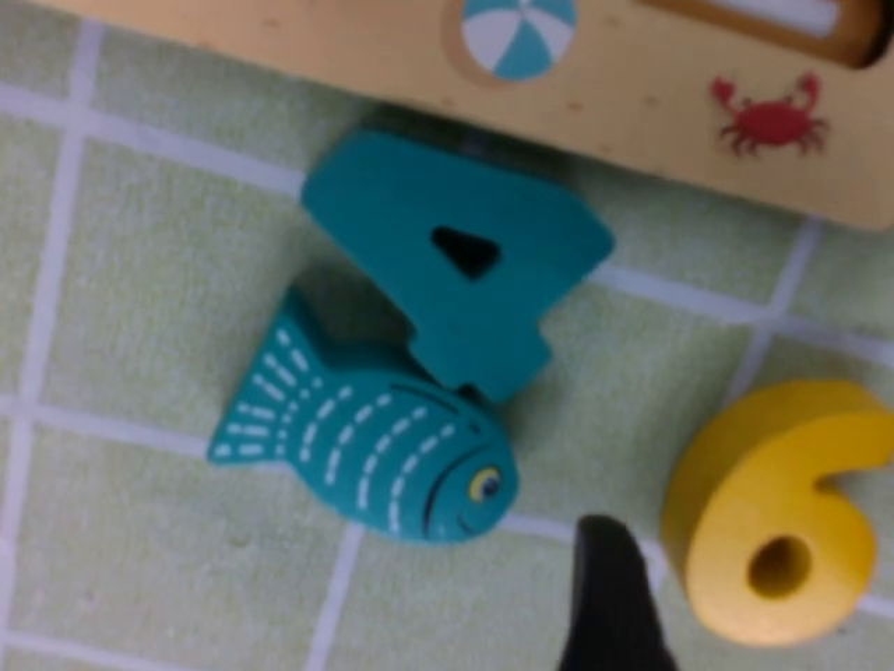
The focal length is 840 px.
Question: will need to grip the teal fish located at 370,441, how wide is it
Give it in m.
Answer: 0.027 meters.

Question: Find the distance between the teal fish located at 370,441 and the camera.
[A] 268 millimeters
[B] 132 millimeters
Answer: B

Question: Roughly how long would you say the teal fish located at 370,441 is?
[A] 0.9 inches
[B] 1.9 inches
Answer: B

